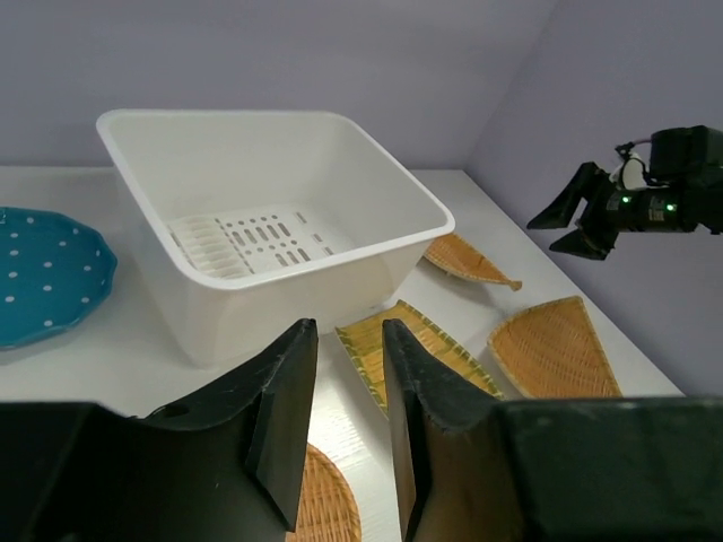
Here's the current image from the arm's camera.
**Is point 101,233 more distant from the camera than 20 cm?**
Yes

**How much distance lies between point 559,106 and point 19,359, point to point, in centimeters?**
94.7 cm

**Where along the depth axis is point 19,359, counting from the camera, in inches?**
16.2 in

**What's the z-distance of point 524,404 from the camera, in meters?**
0.034 m

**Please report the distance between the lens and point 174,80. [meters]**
0.617 m

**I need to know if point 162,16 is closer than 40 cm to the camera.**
No

